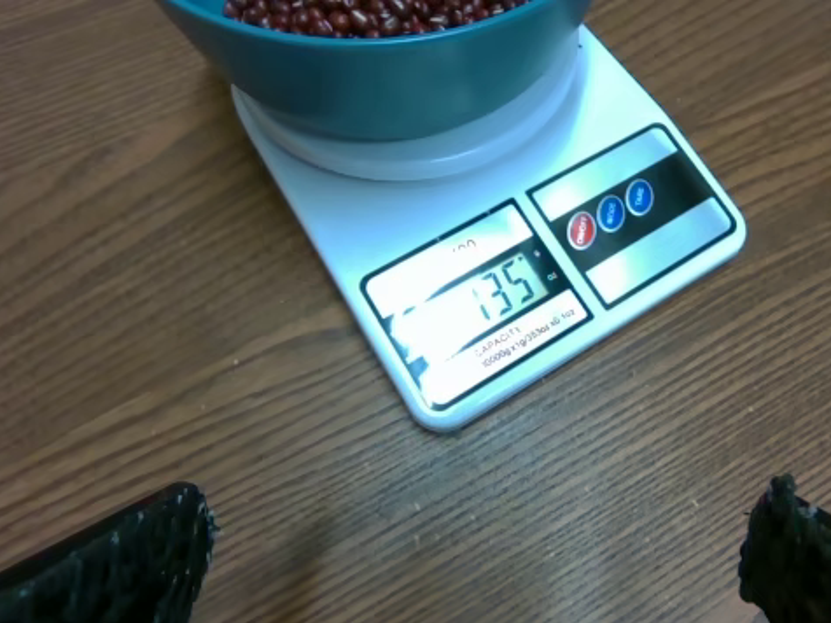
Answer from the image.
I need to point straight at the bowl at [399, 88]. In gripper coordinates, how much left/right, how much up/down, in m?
Left: 0.024 m and up: 0.060 m.
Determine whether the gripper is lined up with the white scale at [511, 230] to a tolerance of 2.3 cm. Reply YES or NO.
YES.
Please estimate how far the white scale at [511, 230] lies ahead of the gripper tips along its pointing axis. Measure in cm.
13.7 cm.
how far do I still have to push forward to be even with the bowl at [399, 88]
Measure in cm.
10.1 cm.
